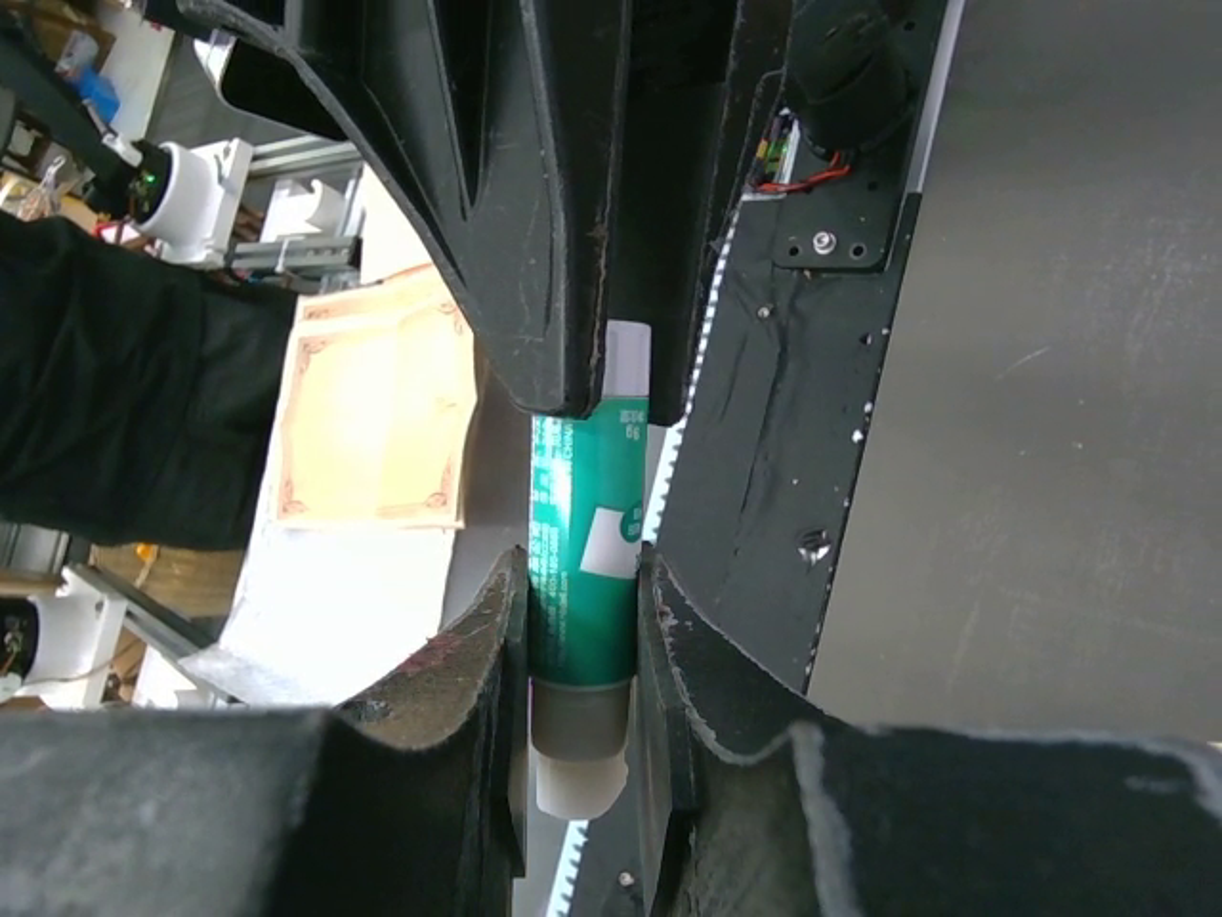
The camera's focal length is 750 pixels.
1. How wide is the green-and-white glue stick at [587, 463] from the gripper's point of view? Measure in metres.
roughly 0.018 m
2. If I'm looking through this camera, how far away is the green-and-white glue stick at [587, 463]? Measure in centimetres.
roughly 11.7 cm
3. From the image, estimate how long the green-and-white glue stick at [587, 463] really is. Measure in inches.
roughly 2.7 in
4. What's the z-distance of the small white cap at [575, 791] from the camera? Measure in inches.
roughly 5.0 in
